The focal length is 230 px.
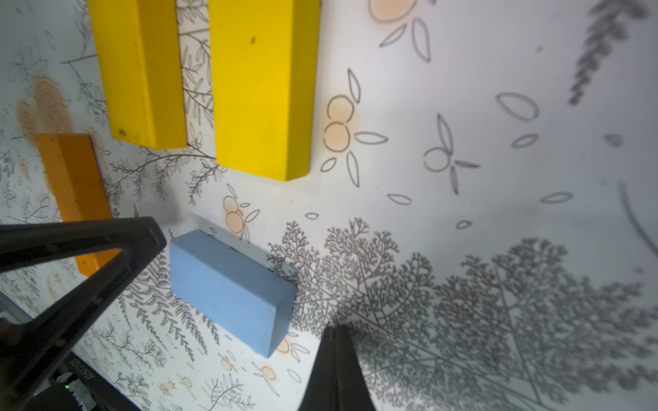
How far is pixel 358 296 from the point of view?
89 millimetres

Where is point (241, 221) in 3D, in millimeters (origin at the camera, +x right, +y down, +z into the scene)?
(-41, 6, 104)

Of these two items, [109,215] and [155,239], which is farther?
[109,215]

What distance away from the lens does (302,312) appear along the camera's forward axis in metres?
0.103

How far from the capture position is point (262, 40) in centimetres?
6.4

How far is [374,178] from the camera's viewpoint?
2.97 inches

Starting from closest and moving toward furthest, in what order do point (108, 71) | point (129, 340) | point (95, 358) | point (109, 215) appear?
1. point (108, 71)
2. point (109, 215)
3. point (129, 340)
4. point (95, 358)

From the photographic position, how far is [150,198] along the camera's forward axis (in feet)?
0.421

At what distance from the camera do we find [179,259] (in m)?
0.106

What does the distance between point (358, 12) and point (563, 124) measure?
0.193 ft

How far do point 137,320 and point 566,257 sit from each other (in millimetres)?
248

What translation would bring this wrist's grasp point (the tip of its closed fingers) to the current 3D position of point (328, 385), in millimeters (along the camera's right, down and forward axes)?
(-2, -4, -30)

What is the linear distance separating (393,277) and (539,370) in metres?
0.048

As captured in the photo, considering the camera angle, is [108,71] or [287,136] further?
[108,71]

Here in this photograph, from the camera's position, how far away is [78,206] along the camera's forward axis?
0.447 feet

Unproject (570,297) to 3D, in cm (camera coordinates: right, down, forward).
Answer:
(6.4, 2.3, 6.2)

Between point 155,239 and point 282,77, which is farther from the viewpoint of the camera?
point 155,239

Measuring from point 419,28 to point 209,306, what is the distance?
0.409ft

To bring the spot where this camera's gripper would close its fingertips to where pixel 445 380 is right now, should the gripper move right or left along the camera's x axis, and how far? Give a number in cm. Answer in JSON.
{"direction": "right", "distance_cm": 4.0}

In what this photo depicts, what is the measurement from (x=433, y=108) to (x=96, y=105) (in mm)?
174

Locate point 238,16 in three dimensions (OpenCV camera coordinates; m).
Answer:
(-0.026, -0.050, 0.065)

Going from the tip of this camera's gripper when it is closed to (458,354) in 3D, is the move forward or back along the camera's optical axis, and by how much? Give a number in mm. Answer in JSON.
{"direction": "back", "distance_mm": 17}

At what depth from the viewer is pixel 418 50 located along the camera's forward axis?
0.204 ft

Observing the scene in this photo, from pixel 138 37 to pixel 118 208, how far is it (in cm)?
10.8

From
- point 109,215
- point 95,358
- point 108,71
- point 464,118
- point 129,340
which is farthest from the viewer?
point 95,358

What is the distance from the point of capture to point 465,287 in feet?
0.237

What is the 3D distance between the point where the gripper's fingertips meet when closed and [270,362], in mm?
49
